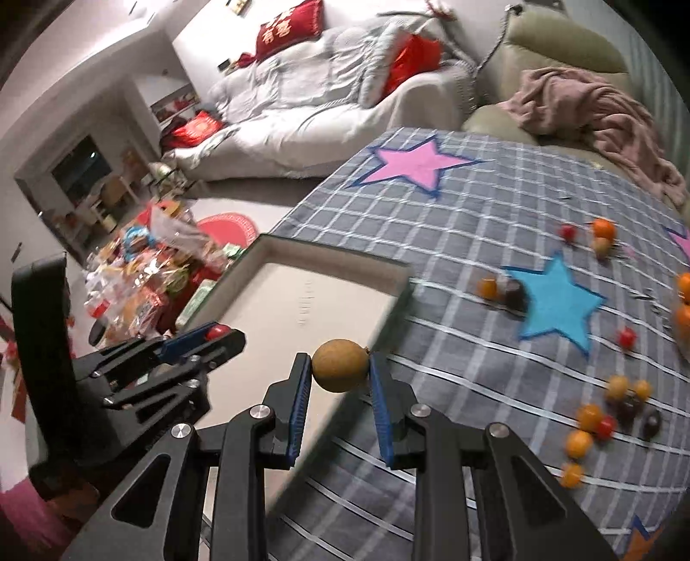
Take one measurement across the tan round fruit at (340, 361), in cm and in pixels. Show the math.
True span ≈ 2.7 cm
Endpoints: (340, 338), (340, 392)
Span in the image = 392 − 338 = 54 px
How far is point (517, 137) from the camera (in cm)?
52.2
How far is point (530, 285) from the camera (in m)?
0.219
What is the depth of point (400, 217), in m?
0.333
